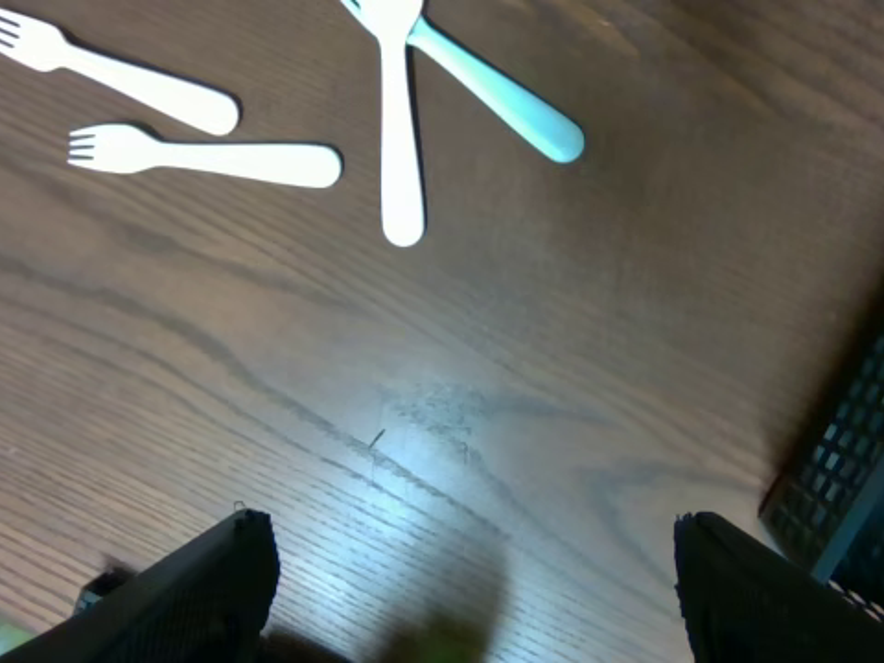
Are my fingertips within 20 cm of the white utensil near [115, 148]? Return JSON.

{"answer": false}

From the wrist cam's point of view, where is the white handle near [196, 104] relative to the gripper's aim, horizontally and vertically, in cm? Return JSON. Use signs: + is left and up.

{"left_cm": 15.1, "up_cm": 4.1}

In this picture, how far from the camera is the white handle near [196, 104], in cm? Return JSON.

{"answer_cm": 33.1}

